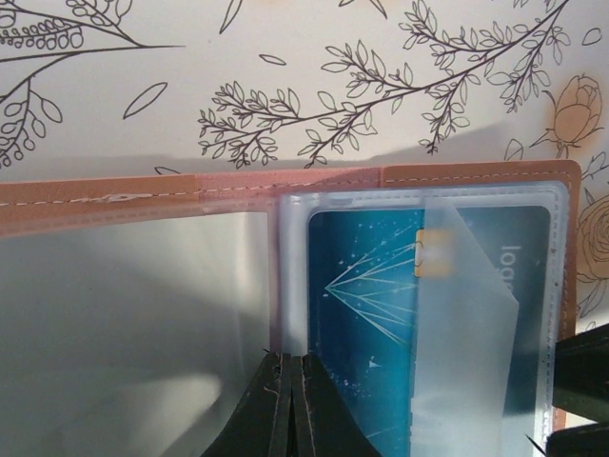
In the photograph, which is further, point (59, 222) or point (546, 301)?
point (546, 301)

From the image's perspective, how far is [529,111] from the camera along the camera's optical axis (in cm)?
11.1

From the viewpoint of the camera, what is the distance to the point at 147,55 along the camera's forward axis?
8.0 centimetres

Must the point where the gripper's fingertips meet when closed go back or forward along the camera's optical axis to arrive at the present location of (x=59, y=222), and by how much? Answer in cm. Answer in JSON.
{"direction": "back", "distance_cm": 1.8}

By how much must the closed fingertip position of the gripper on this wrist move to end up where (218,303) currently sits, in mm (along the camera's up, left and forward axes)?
(18, 16, -6)

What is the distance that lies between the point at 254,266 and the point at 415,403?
0.165 feet

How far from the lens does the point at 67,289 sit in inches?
3.08

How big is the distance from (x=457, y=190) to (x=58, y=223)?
0.270 feet

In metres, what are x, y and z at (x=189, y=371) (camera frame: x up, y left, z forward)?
(-0.032, 0.025, 0.090)

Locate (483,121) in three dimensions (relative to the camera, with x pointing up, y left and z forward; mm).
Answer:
(27, -46, 107)

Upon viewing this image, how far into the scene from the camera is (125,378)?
0.278 feet

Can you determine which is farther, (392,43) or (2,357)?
(392,43)

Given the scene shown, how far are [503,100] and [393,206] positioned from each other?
47 millimetres

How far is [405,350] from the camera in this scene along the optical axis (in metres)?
0.096

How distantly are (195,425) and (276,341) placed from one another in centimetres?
2.6

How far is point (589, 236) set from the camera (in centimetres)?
12.5

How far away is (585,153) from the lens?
0.394ft

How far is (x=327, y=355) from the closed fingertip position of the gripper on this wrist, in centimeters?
0.9

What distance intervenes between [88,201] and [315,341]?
0.187 ft

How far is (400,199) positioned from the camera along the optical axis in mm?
90

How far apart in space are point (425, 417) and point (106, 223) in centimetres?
8.4

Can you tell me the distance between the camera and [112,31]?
0.077 m

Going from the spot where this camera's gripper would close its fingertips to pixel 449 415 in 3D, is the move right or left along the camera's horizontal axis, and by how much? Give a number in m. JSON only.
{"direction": "right", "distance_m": 0.037}

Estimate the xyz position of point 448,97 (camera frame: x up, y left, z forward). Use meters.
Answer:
(0.032, -0.035, 0.103)
